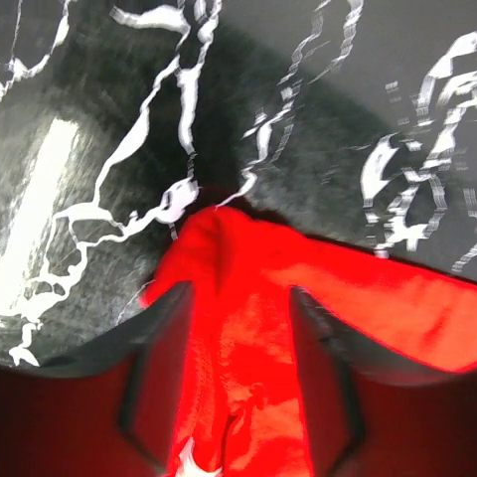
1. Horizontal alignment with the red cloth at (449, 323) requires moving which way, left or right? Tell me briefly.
Should be right.
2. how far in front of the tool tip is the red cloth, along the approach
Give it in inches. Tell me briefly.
Approximately 0.8 inches.
